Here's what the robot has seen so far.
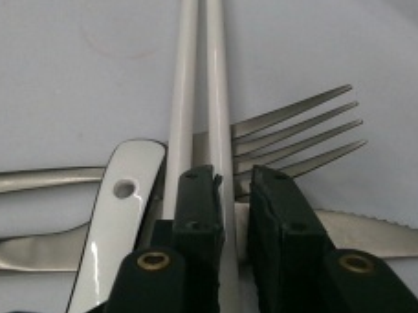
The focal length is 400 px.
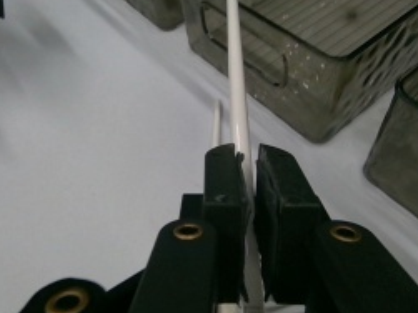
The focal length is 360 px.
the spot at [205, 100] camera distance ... 0.279m
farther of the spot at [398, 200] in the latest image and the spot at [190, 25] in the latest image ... the spot at [190, 25] in the latest image
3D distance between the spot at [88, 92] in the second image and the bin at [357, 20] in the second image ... 0.238m
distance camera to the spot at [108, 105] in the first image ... 0.134m
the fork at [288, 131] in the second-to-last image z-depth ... 0.127m
